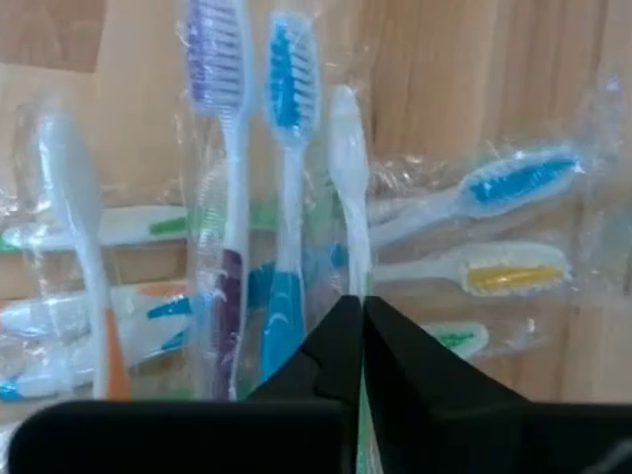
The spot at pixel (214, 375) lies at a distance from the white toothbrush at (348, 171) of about 2.7 inches.
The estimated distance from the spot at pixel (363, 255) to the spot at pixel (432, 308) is 1.2 inches.
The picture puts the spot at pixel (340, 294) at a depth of 4.9 inches.
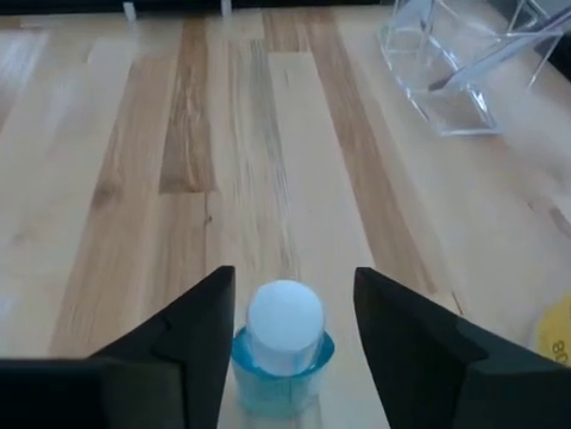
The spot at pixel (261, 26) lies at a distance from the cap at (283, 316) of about 15.2 inches.
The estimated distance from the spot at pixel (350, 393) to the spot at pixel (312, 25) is 14.8 inches.
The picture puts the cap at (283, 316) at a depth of 4.4 inches.
